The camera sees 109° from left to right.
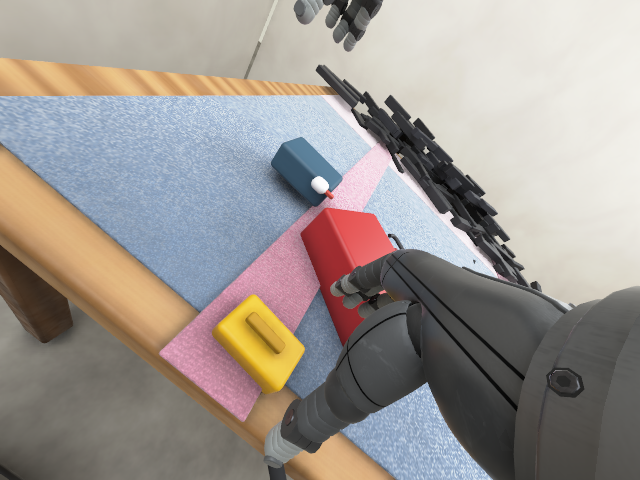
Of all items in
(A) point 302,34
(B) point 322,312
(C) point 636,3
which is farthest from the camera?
(A) point 302,34

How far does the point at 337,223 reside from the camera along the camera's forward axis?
34.5 cm

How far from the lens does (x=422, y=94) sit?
4.857ft

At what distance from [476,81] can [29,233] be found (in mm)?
1900

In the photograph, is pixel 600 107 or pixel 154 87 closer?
pixel 154 87

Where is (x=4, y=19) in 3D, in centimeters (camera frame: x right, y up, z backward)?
(-102.9, 71.9, -74.6)

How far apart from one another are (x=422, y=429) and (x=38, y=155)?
57.4cm

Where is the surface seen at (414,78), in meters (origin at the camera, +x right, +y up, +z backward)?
(0.601, 1.028, -1.455)

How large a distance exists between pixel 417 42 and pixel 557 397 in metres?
1.88

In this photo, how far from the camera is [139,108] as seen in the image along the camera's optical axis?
343mm

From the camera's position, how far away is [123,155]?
0.29 metres

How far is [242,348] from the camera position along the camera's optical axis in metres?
0.22

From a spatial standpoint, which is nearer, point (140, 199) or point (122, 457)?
point (140, 199)

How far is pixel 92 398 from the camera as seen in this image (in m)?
0.63

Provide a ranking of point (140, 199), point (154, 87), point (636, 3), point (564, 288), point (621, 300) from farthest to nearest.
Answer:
point (564, 288) → point (636, 3) → point (154, 87) → point (140, 199) → point (621, 300)

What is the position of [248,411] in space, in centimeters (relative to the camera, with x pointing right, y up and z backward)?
(-6.7, -16.2, -21.6)

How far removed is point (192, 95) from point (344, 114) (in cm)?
72.7

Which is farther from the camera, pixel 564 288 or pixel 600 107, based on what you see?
pixel 564 288

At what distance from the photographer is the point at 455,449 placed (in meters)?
0.35

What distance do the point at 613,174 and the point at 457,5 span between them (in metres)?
1.32

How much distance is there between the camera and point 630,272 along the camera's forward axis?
1.54 m

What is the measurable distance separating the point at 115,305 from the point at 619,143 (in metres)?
2.21

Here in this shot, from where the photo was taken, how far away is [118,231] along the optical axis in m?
0.24
